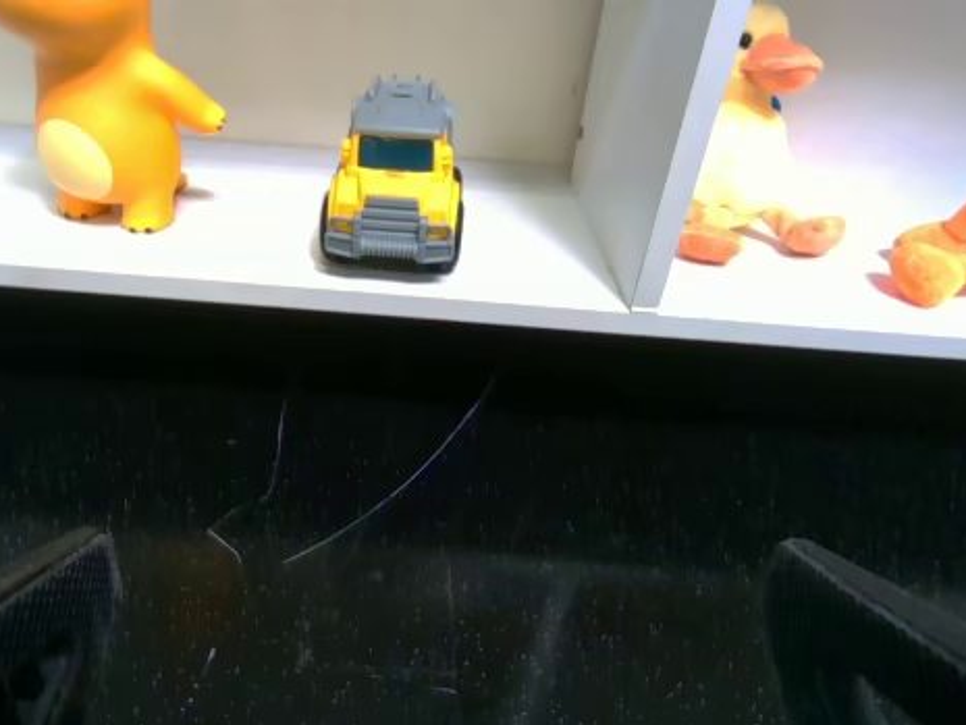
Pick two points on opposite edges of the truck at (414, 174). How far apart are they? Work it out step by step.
Physical span ~ 5.4 cm
Opposite edges: (338, 167), (462, 179)
Span in pixels = sqrt((462 - 338)**2 + (179 - 167)**2) = 125 px
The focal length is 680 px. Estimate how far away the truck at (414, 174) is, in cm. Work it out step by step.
Distance = focal length * physical span / span in pixels = 680 * 5.4 / 125 = 29.4 cm
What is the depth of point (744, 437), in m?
0.374
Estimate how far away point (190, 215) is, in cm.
34.9
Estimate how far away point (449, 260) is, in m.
0.294
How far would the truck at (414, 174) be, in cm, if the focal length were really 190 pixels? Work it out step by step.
Distance = focal length * physical span / span in pixels = 190 * 5.4 / 125 = 8.2 cm
